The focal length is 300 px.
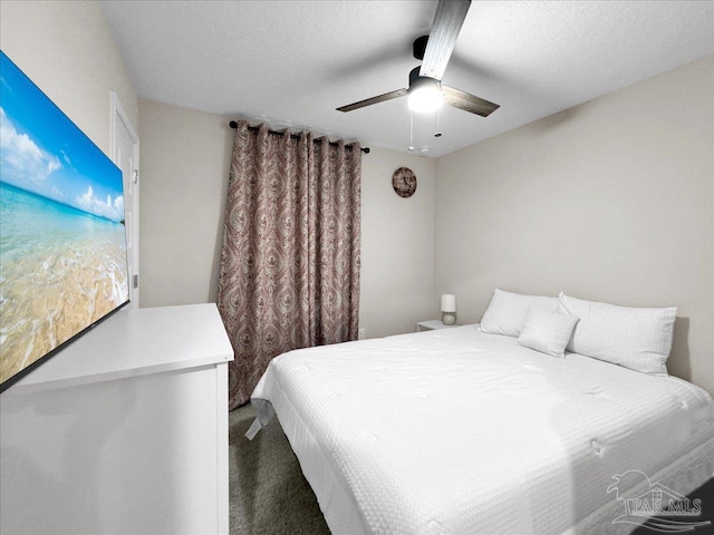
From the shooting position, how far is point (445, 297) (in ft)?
11.6

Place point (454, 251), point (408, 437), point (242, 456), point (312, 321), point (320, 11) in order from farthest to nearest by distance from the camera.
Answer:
1. point (454, 251)
2. point (312, 321)
3. point (242, 456)
4. point (320, 11)
5. point (408, 437)

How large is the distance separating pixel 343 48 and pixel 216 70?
0.89 metres

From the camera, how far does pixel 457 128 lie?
9.80ft

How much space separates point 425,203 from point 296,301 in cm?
208

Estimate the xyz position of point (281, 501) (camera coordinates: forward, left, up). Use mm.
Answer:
(1653, 409, -1268)

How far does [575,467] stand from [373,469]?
2.42ft

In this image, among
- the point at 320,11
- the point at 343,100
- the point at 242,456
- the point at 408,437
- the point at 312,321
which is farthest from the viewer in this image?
the point at 312,321

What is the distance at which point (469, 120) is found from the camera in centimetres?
281

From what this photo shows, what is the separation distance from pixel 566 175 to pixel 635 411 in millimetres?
1912

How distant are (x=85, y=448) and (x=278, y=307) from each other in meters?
2.22

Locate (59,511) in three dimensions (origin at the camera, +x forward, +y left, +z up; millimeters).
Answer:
(678, 662, -542)

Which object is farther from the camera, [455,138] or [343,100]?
[455,138]

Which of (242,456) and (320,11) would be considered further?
(242,456)

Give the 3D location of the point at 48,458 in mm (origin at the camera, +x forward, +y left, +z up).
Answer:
(663, 671, -416)

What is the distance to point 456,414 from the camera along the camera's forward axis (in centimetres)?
134

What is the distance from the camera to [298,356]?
6.63 ft

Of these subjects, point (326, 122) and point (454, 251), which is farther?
point (454, 251)

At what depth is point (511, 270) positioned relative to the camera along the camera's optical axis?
3.02m

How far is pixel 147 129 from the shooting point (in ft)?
8.11

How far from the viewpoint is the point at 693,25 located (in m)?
1.59

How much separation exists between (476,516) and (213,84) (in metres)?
2.81

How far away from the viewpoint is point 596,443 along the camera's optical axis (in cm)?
121
